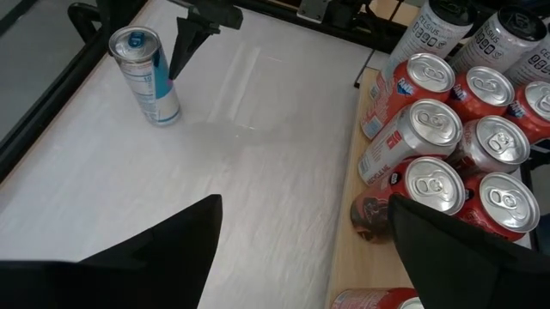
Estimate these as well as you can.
how far is the hand from the red aluminium soda can at (528,112) at the finger tips
I need it in inches. Tell me briefly. About 13.0 inches from the red aluminium soda can at (528,112).
